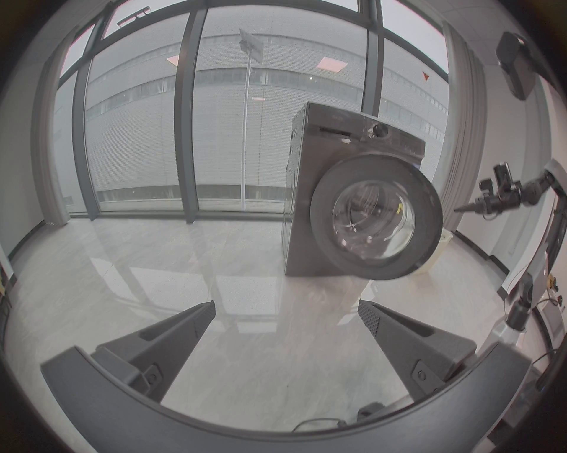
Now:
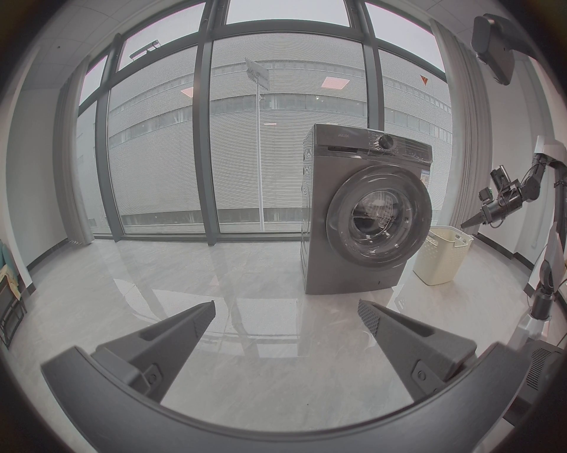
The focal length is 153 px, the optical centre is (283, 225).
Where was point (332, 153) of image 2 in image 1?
[323, 134]
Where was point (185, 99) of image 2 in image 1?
[171, 68]
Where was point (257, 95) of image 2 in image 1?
[247, 68]
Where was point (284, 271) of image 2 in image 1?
[264, 252]
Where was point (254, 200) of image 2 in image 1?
[236, 176]
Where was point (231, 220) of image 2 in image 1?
[211, 196]
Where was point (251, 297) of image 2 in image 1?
[231, 278]
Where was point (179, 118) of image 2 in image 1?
[163, 87]
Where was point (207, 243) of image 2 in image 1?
[185, 220]
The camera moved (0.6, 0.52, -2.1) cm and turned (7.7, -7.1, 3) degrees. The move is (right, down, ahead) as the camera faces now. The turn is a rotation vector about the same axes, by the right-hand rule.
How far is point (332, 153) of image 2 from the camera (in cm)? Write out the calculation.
Same point in image 1: (323, 134)
Lens distortion: too large to triangulate
Depth ≈ 52.5 cm
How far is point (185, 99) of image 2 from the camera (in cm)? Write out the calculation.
Same point in image 1: (171, 68)
Lens distortion: too large to triangulate
Depth ≈ 96.7 cm
